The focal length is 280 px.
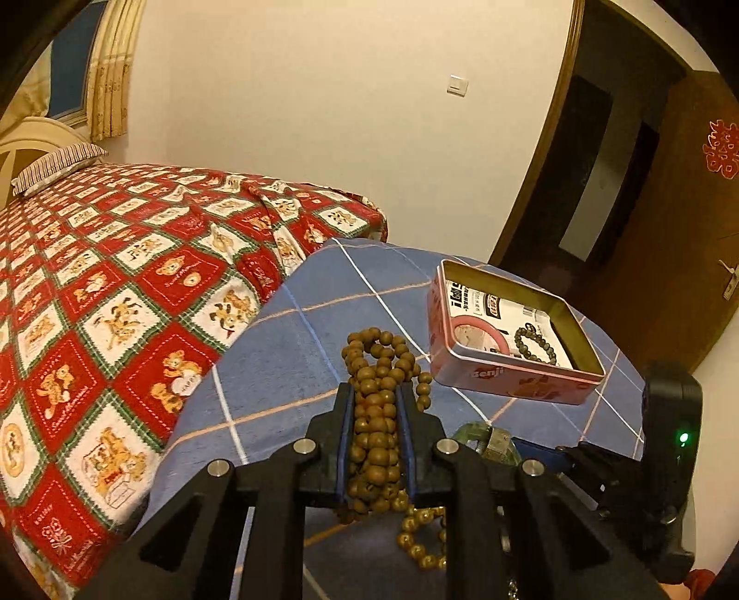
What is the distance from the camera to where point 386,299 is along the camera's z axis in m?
0.313

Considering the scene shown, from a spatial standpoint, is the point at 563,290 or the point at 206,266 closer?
the point at 206,266

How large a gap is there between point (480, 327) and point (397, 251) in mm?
165

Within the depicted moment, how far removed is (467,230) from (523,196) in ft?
1.165

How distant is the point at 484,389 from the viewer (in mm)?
243

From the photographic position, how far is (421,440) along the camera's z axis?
0.277 feet

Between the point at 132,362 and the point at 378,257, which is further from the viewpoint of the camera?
the point at 378,257

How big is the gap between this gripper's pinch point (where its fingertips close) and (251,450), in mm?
94

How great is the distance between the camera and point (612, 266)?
51.01 inches

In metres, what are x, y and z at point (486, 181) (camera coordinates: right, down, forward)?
(0.551, -0.663, 1.187)

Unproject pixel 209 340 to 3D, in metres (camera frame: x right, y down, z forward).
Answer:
(-0.148, 0.020, 0.229)

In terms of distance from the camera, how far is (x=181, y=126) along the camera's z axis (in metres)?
1.305

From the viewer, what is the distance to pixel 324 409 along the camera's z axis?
0.197 metres

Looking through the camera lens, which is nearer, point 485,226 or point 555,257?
point 485,226

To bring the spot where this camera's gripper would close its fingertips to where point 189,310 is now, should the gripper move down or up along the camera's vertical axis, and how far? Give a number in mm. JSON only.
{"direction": "up", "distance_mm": 43}

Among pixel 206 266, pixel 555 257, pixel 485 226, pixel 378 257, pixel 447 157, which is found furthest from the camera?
pixel 555 257

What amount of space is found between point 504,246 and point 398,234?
57.9 cm

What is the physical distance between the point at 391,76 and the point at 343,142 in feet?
1.423

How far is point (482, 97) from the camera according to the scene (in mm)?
940

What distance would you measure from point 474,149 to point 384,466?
4.615 feet

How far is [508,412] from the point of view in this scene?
0.761 ft

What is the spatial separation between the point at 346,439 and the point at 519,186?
1456mm

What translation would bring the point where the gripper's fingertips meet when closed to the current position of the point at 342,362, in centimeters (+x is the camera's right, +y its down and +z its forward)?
(-2.5, 0.1, 10.3)

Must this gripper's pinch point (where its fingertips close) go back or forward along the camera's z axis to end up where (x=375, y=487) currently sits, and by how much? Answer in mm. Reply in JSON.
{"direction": "back", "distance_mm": 34}

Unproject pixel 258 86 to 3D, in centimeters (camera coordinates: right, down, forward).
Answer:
(-63.8, -130.6, 110.5)

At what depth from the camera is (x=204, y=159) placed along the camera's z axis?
4.761 ft

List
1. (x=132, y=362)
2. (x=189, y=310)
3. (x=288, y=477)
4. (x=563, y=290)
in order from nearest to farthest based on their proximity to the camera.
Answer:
(x=288, y=477) < (x=132, y=362) < (x=189, y=310) < (x=563, y=290)
